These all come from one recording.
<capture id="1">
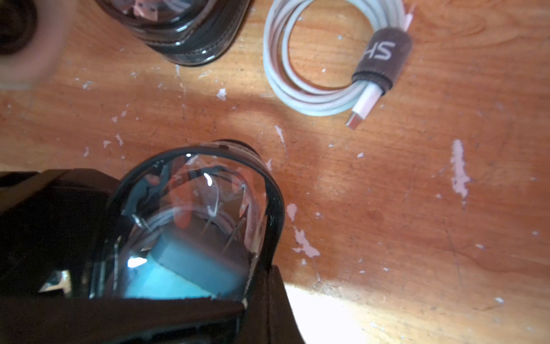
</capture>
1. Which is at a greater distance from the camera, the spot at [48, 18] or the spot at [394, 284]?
the spot at [48, 18]
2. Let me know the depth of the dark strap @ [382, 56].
0.090 meters
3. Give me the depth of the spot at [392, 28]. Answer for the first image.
0.091 meters
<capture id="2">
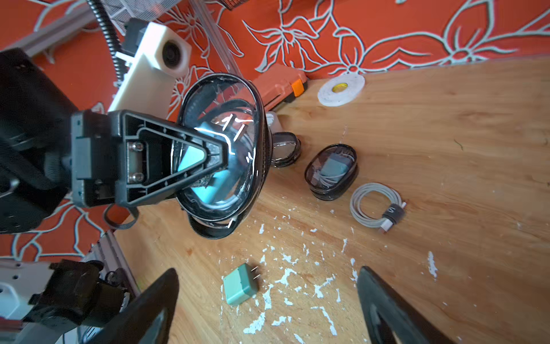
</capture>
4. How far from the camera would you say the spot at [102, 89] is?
0.565 meters
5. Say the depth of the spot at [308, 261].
0.302 meters
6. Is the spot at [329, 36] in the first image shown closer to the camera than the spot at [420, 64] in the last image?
yes
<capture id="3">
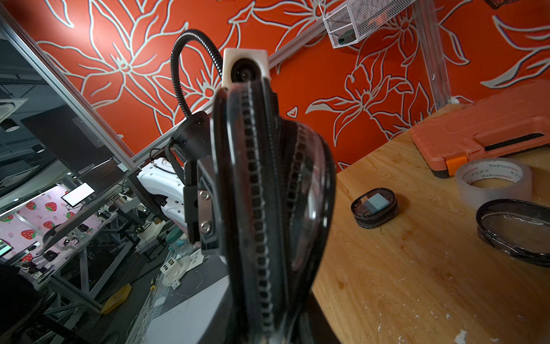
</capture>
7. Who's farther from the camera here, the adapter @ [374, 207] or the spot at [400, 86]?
the spot at [400, 86]
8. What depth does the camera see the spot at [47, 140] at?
0.629 meters
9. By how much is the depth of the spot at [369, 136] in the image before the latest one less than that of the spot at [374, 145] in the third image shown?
0.353 meters
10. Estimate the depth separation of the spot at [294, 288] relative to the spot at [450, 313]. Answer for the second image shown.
0.081 meters
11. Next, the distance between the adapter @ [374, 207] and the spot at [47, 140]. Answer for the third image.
1.006 meters
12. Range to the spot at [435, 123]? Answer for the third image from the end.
0.104 meters
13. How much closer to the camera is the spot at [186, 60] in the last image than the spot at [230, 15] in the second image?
0.113 meters
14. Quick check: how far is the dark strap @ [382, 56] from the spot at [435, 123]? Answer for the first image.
0.048 meters
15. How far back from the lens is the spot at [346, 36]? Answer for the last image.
0.518 meters
